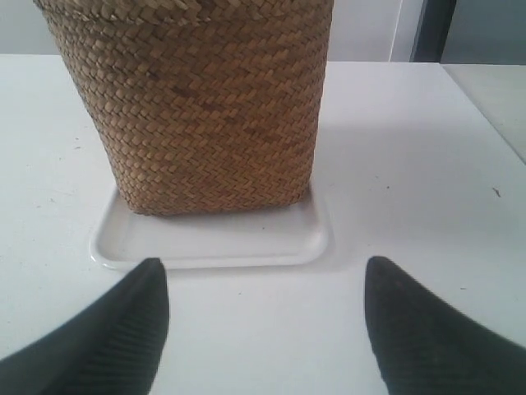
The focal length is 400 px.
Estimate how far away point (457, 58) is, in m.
0.785
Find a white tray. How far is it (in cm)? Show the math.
Position in the image: (288, 236)
Edge pixels: (95, 230), (328, 227)
Size in the image = sqrt((328 - 95)^2 + (230 - 227)^2) = 233 px
Actual size: about 20.4 cm
Depth = focal length * actual size / size in the image = 400 * 20.4 / 233 = 35.0 cm
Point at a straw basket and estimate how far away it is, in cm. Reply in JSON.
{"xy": [200, 90], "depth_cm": 26.9}
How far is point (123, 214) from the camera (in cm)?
37.8
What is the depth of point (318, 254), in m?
0.336
